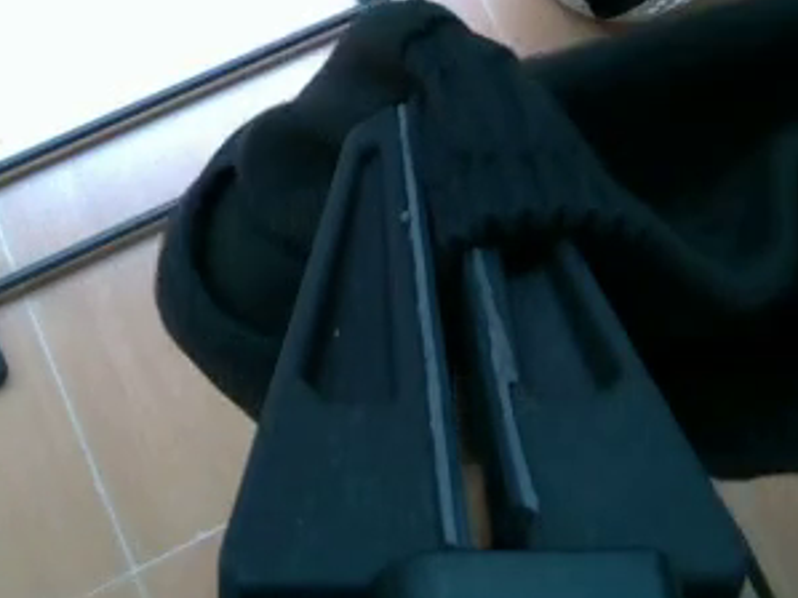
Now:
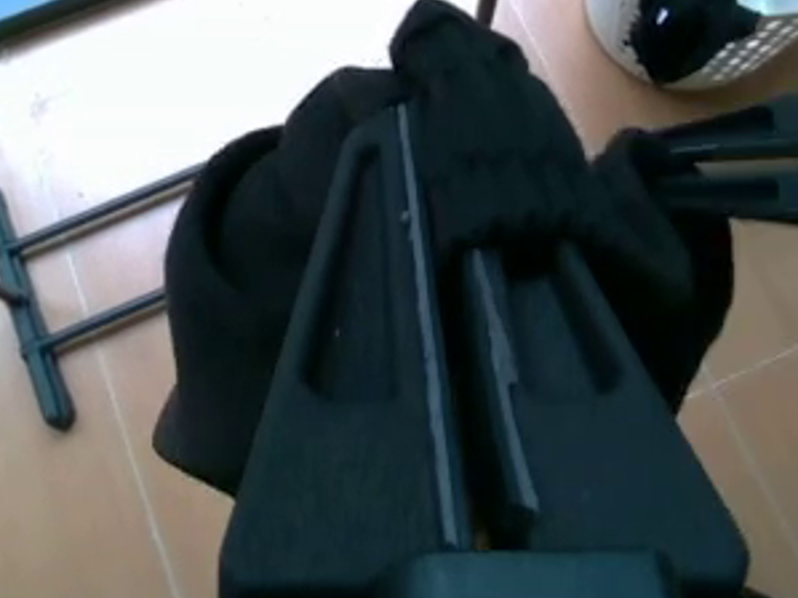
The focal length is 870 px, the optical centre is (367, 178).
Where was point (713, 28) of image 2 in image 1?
out of view
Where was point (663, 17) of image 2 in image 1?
out of view
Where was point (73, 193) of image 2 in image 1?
out of view
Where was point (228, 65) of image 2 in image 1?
[151, 0]
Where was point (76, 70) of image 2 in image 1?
out of view
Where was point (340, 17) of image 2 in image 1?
out of view
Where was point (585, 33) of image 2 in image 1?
out of view
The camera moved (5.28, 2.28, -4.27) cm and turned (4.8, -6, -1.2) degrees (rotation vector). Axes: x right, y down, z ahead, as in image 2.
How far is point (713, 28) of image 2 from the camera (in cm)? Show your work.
Match in image 1: out of view, so can't triangulate
Depth ≈ 136.8 cm
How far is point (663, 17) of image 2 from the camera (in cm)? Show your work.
Match in image 1: out of view, so can't triangulate
Depth ≈ 141.6 cm
